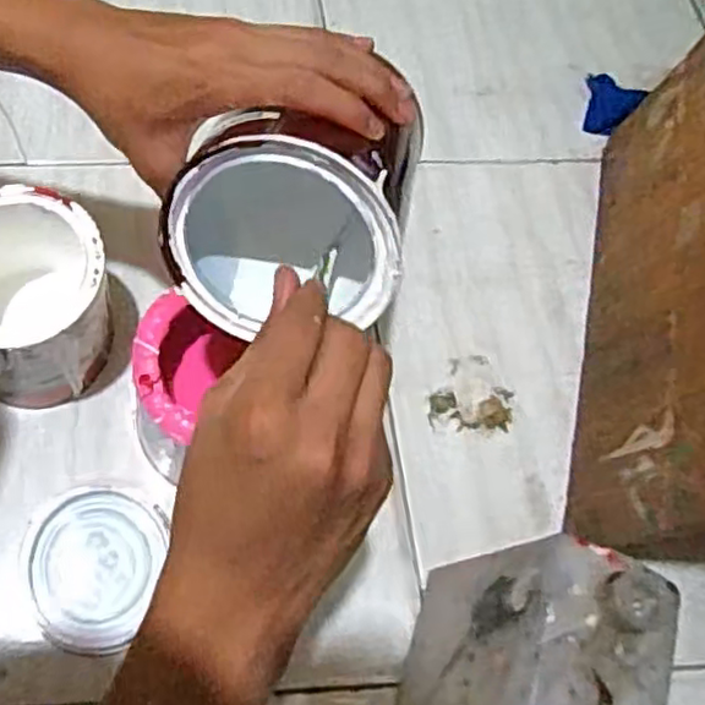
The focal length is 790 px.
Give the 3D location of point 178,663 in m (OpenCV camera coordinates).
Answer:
(-0.066, 0.110, 0.300)

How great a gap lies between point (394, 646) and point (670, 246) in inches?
12.85

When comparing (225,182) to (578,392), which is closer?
(225,182)

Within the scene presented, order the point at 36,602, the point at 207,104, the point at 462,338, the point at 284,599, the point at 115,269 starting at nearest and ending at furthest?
1. the point at 284,599
2. the point at 207,104
3. the point at 36,602
4. the point at 115,269
5. the point at 462,338

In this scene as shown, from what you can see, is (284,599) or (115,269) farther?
(115,269)

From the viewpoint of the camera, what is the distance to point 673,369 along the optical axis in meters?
0.542

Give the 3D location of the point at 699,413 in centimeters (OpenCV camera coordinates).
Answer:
(18.8, 2.7, 50.3)

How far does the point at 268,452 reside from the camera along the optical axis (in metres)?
0.277

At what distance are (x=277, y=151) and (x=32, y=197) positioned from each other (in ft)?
0.758

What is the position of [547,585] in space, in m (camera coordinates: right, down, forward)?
(0.083, 0.102, 0.412)

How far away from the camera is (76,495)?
1.782ft

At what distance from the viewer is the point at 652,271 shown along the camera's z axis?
60.3 cm

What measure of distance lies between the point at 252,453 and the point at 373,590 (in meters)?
0.315

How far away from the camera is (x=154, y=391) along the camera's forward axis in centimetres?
44.7

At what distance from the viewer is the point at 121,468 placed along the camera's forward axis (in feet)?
1.814

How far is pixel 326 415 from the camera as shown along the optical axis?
287 millimetres

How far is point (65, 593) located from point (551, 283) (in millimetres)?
446

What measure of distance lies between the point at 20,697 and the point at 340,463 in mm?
352

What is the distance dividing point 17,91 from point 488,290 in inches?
17.33

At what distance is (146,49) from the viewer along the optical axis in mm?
337

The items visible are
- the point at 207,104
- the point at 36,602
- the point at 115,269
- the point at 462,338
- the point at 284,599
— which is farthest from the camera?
the point at 462,338

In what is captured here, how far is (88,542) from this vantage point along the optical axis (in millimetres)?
540

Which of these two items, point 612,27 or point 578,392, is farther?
point 612,27
